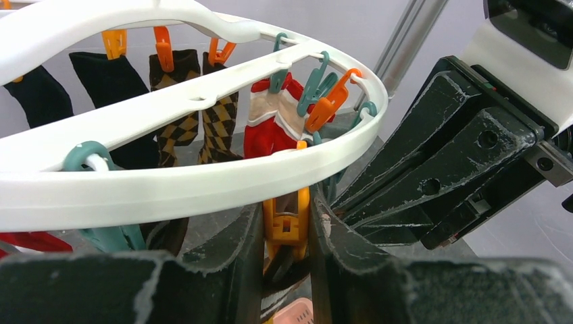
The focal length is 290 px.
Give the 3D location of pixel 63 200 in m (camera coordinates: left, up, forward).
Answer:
(0.069, -0.011, 0.087)

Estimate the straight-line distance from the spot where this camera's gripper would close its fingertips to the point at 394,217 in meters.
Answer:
0.070

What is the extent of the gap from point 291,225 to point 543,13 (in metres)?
0.133

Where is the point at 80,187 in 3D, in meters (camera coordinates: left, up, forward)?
(0.064, -0.008, 0.088)

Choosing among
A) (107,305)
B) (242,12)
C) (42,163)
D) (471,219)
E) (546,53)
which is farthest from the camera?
(242,12)

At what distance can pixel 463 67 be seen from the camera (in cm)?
14.4

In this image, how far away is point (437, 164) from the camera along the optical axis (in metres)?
0.143

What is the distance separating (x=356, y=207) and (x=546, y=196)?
631 mm

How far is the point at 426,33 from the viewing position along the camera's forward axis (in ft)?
2.347

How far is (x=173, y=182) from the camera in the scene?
0.096m

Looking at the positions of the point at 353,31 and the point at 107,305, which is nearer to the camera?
the point at 107,305

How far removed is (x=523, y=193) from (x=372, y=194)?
0.239 ft

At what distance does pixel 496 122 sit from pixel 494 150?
0.039 feet

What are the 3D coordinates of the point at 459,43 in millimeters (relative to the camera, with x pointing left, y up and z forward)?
(-382, 272, 658)

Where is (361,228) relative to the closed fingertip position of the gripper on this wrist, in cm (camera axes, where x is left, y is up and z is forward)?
(-4.4, -2.0, 2.3)

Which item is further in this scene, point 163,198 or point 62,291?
point 163,198

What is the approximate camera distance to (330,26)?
68.1cm

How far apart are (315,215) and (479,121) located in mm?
86

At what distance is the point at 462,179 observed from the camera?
13.5 cm

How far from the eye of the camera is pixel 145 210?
9.5 cm

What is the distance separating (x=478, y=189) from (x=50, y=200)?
0.176m

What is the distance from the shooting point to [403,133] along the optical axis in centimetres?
15.6

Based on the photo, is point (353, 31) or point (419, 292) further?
point (353, 31)

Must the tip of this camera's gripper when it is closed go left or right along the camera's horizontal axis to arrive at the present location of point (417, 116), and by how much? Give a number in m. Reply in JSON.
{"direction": "right", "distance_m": 0.067}

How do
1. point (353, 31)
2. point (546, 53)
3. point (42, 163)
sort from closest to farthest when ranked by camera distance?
point (42, 163)
point (546, 53)
point (353, 31)

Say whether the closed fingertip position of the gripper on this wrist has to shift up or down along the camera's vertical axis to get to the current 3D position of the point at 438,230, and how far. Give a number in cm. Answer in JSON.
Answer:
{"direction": "down", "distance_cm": 2.2}

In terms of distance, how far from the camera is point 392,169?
0.158 m
